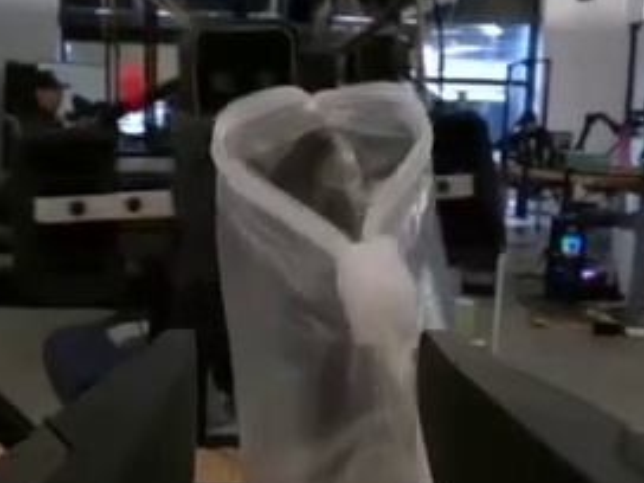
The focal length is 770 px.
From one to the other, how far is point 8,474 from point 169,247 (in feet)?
0.741

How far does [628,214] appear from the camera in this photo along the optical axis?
185.00 inches

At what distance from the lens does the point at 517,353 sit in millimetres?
3822

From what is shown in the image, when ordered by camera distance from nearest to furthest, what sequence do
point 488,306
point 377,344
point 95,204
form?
1. point 377,344
2. point 95,204
3. point 488,306

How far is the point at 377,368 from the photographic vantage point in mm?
128

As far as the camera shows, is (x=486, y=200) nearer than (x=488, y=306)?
Yes

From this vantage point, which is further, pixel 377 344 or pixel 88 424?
pixel 377 344

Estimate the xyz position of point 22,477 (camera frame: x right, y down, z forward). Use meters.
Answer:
(-0.025, 0.019, 0.061)

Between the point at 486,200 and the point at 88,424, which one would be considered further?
the point at 486,200

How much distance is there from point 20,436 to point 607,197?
186.16 inches

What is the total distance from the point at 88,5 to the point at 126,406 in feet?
18.217

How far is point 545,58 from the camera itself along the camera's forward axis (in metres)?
5.311

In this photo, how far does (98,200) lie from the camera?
271 mm

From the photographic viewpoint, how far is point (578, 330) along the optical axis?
425.2 centimetres

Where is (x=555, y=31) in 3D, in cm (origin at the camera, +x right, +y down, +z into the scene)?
(154.0, -140.7, 531.0)

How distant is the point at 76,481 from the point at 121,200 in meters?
0.222

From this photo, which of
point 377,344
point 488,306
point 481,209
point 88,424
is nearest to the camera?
point 88,424

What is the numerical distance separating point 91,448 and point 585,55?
5.664 meters

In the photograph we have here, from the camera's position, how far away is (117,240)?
27.6 centimetres

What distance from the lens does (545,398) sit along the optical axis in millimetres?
84

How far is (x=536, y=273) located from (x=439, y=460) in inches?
200.52

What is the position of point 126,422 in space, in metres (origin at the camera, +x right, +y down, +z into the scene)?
(-0.019, 0.017, 0.072)

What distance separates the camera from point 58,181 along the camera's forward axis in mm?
273
